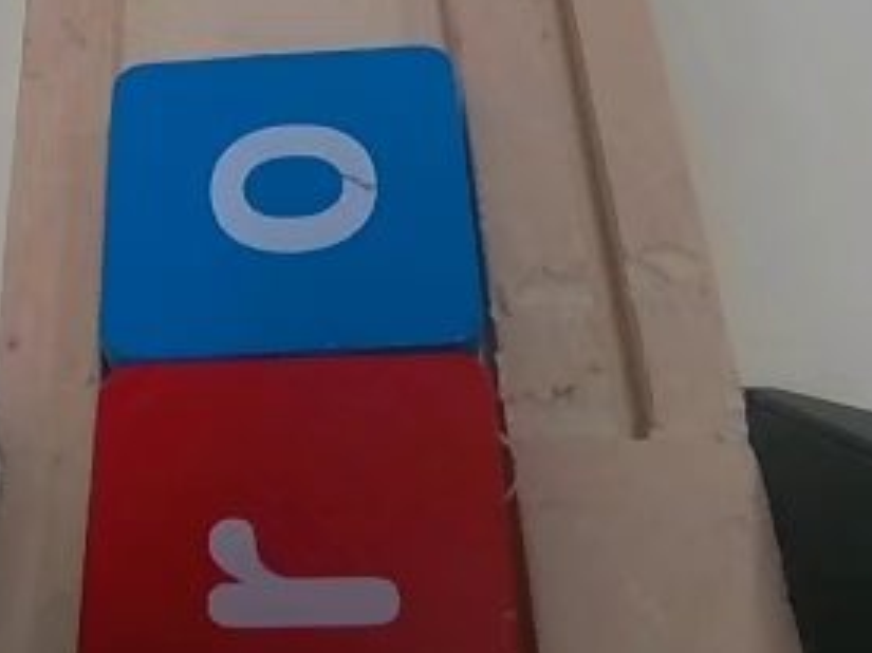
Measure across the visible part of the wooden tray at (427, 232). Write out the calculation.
Real span ≈ 6.0 cm
Edges: (7, 232), (705, 232)
Span in the image = 705 - 7 = 698 px
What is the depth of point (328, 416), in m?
0.091
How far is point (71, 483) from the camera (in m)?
0.097
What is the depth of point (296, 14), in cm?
12.0
